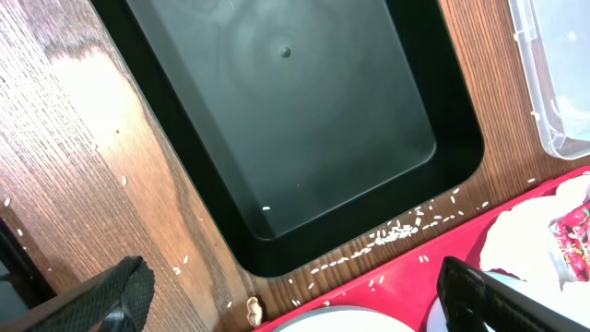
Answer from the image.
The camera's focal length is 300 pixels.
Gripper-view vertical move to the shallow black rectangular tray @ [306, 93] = up
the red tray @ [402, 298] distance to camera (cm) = 26.2
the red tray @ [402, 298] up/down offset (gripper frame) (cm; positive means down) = 14.7
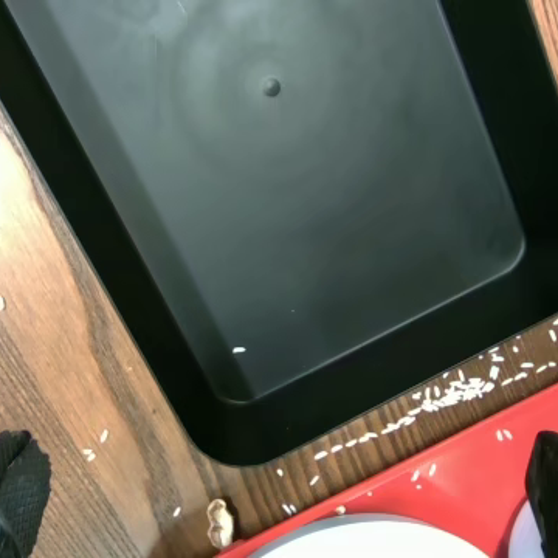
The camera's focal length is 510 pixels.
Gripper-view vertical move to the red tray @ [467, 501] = down
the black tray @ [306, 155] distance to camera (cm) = 22.1
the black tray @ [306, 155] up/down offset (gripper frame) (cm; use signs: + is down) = -2.4
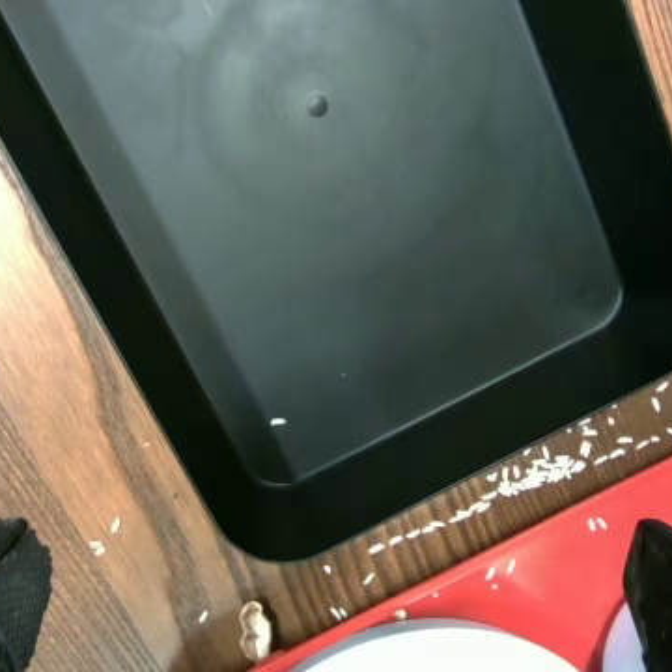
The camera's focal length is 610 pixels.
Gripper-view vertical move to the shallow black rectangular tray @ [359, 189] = up
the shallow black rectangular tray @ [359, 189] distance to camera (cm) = 22.2
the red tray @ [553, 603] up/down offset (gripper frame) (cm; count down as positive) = 14.7
